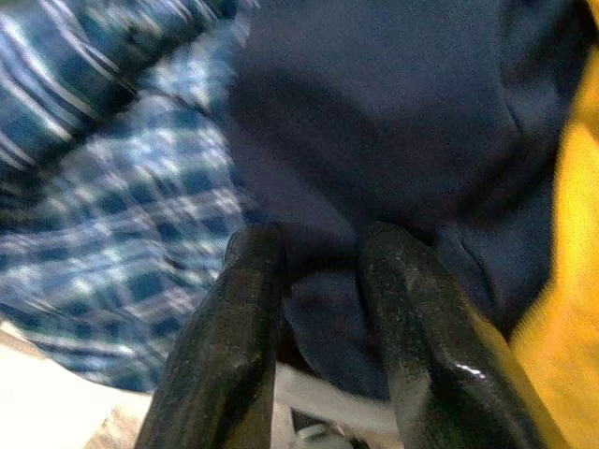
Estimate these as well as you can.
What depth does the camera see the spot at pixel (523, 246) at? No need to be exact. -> The distance from the camera to the spot at pixel (523, 246) is 9 centimeters.
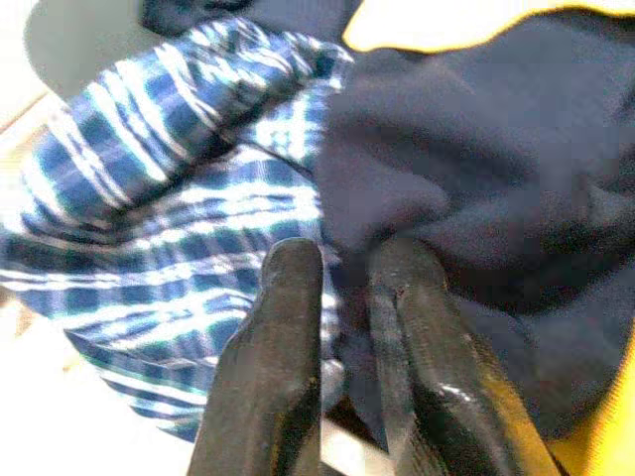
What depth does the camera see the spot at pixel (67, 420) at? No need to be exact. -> The distance from the camera to the spot at pixel (67, 420) is 72 centimeters.
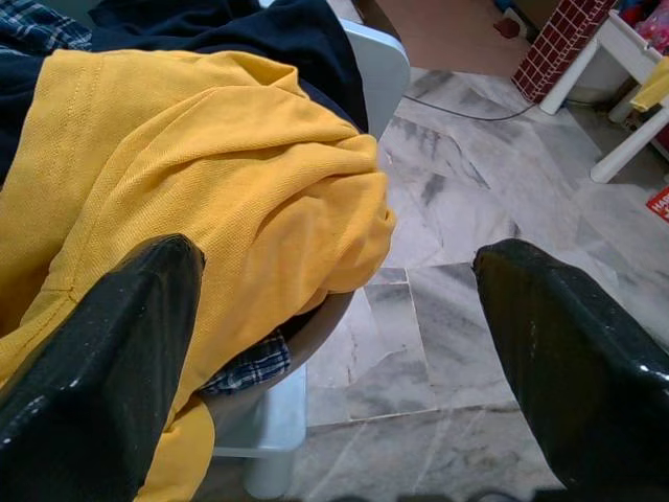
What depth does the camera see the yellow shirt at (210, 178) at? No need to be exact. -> The distance from the camera to the yellow shirt at (210, 178) is 19 centimeters.
